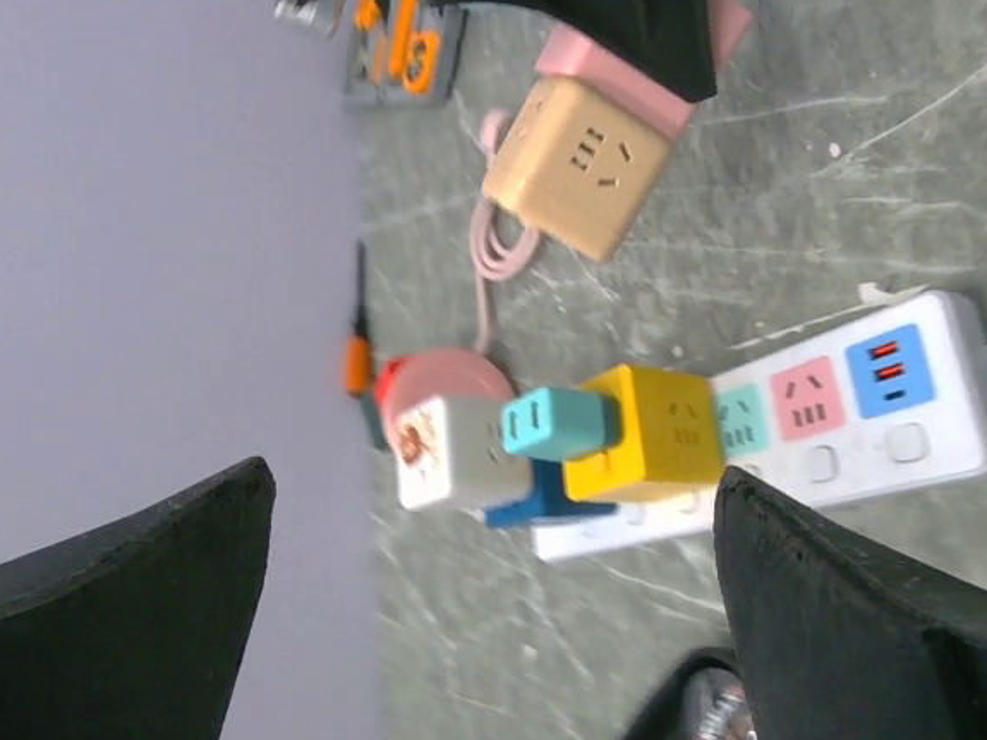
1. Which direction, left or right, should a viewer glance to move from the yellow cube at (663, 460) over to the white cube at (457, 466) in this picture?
Left.
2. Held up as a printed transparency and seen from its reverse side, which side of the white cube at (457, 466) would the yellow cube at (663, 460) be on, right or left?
Left.
